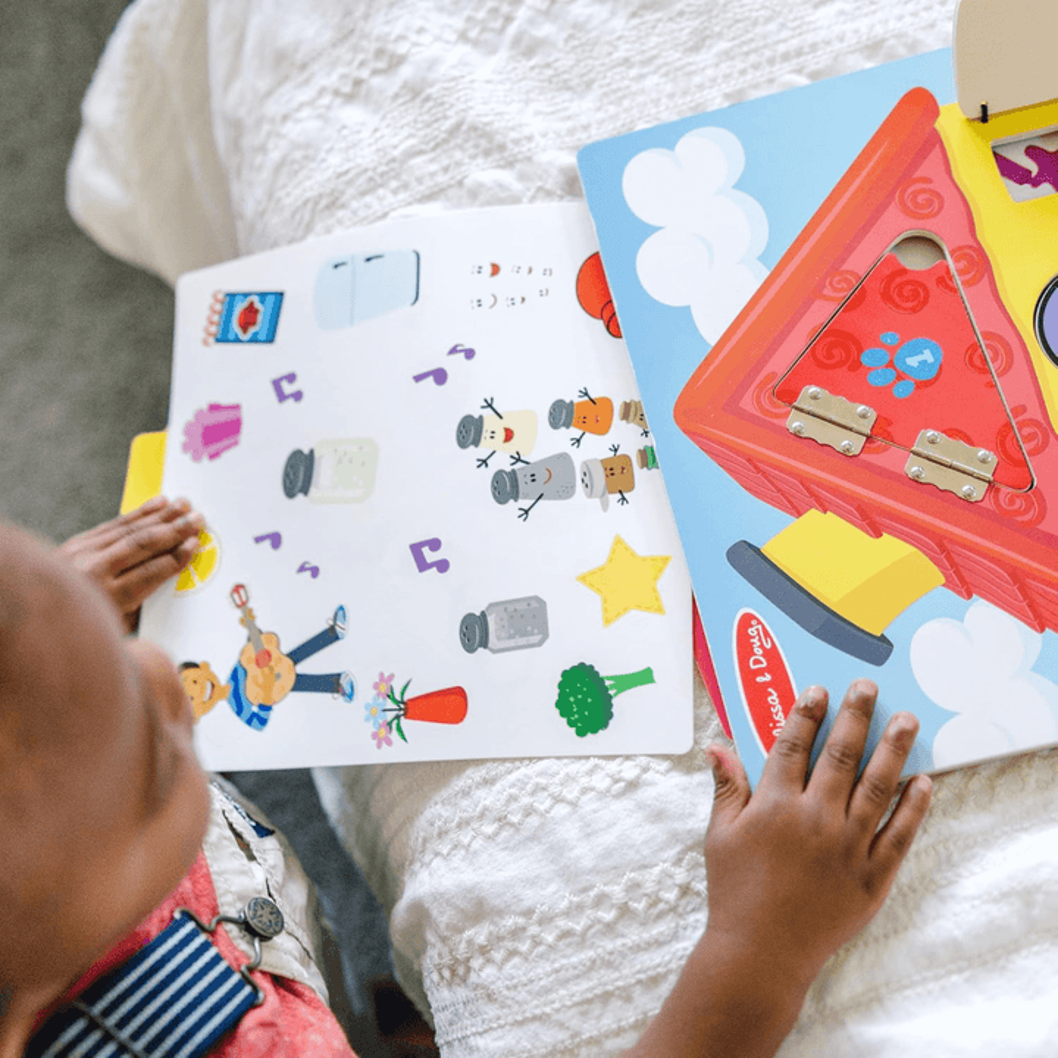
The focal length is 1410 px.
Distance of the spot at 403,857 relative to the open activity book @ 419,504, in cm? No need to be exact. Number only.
15
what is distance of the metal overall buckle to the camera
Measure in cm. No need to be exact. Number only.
55
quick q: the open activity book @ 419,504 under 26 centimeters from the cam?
No
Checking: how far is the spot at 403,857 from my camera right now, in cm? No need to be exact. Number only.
58
